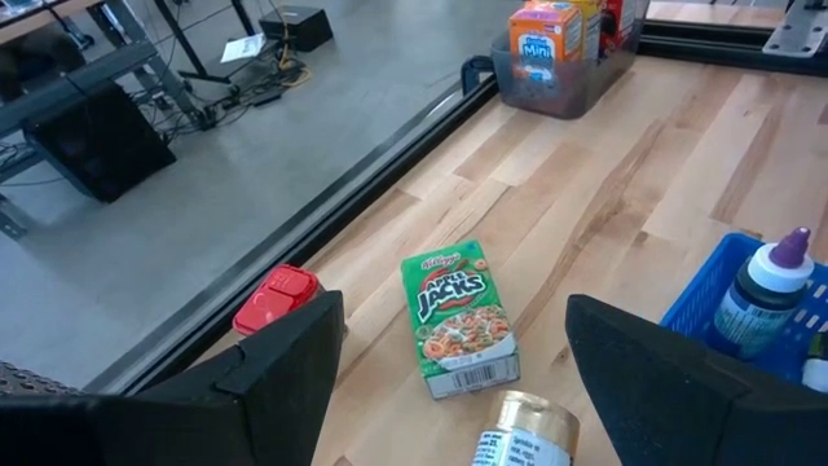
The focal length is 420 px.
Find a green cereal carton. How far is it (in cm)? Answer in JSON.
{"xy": [467, 344], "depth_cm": 31.9}
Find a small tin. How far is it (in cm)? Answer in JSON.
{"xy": [531, 435], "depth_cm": 25.3}
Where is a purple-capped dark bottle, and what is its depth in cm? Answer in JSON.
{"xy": [763, 297], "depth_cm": 25.3}
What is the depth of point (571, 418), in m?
0.27
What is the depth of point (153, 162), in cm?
263.7
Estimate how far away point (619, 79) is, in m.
0.58
